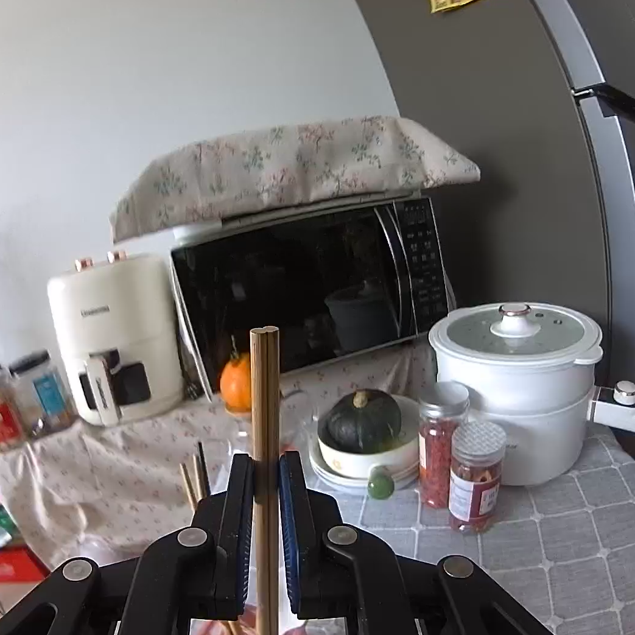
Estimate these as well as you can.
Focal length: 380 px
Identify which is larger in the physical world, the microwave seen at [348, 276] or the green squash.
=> the microwave
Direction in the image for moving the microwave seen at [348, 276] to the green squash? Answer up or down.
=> down
